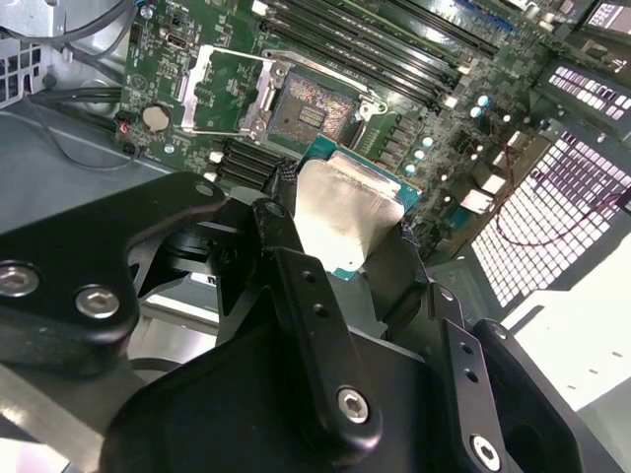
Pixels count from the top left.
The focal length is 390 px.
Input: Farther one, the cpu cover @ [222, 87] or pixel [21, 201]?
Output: The cpu cover @ [222, 87].
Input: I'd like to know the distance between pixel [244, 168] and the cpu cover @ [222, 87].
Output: 3 inches.
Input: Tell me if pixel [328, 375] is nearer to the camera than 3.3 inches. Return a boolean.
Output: True
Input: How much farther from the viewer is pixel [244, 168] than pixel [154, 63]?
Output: 2 inches.
